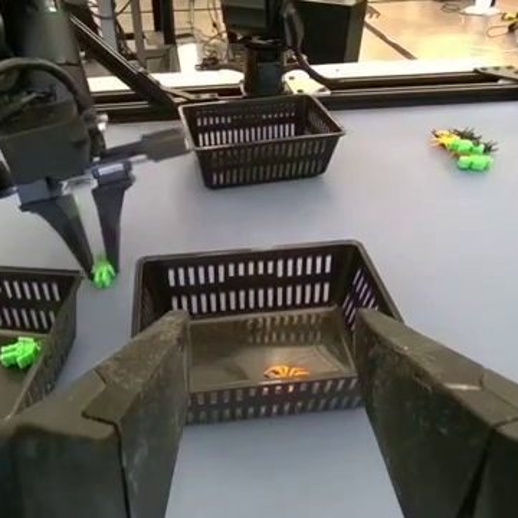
Determine the axial distance between the fingertips and the dark slotted basket at <275, 156>. Answer in a sentence.
Answer:
The fingertips would come level with the dark slotted basket at <275, 156> after a forward move of 374 mm.
quick check: the dark slotted basket at <275, 156> left or right of the tool tip
Answer in a sentence.
Answer:
The side of the gripper that the dark slotted basket at <275, 156> is on is the right.
